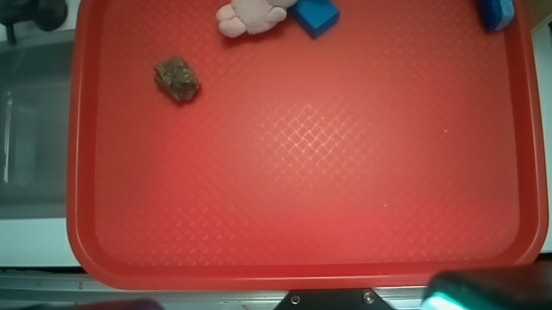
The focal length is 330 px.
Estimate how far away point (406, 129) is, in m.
0.293
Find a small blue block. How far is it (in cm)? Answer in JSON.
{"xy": [317, 11], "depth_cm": 28.3}
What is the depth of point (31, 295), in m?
0.273
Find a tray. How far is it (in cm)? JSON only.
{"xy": [301, 220], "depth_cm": 28.4}
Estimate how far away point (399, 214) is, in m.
0.288
